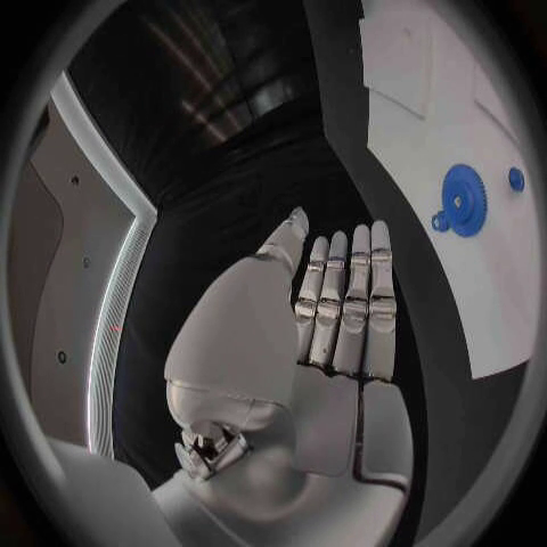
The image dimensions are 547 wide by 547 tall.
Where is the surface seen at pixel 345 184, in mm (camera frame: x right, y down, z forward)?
(392, -402, 760)

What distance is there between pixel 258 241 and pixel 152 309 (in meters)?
0.887

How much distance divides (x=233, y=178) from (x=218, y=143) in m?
0.308

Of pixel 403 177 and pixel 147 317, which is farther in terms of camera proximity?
pixel 147 317

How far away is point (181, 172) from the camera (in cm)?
120.4

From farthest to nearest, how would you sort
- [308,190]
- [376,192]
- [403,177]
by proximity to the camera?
1. [308,190]
2. [376,192]
3. [403,177]

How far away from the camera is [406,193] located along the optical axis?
0.195 meters

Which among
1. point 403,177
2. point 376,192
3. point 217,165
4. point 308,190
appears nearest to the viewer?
point 403,177

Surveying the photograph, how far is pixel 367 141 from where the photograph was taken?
27.5 cm

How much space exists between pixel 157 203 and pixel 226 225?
1.203m

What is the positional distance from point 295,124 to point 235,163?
0.552 m

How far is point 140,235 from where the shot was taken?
1.215 m

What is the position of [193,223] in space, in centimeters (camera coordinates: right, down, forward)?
(-62.9, -30.8, 107.2)

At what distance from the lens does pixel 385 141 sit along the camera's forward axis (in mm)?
207

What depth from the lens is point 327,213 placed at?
2.439ft

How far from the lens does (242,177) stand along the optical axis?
3.532ft

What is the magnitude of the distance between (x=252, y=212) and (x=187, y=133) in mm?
845

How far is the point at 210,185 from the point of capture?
1197 mm

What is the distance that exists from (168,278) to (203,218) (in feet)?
1.436

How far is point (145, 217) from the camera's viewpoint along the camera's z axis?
1.271 meters

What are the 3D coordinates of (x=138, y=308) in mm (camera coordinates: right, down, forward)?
(-1137, 227, 984)

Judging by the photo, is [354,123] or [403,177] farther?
[354,123]
